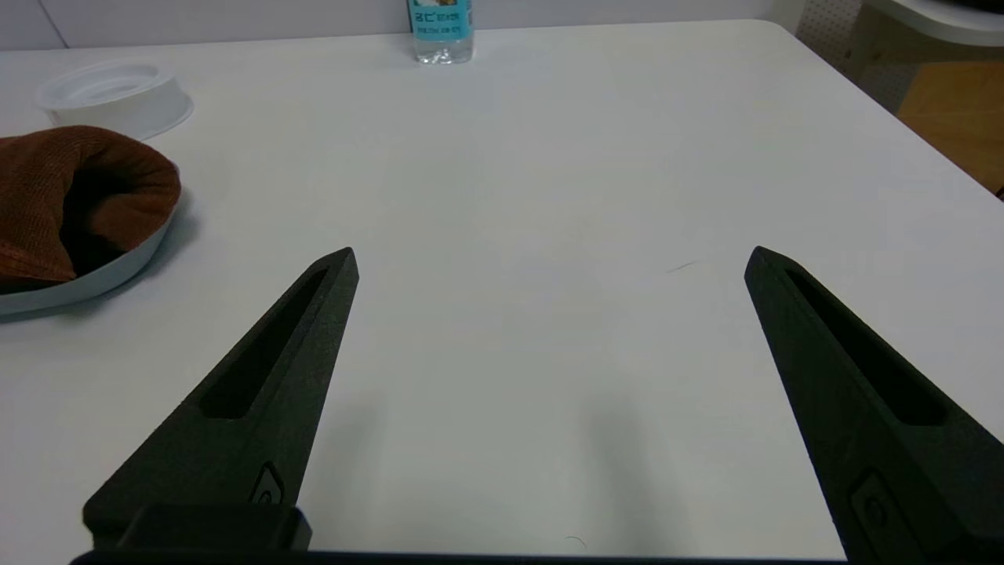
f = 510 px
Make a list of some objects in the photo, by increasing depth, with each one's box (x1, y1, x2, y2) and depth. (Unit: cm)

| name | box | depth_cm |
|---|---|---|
| brown towel | [0, 126, 180, 292] | 25.6 |
| light blue plate | [0, 206, 177, 316] | 25.8 |
| white plastic bowl | [35, 61, 194, 140] | 39.6 |
| clear plastic bottle | [409, 0, 474, 64] | 47.7 |

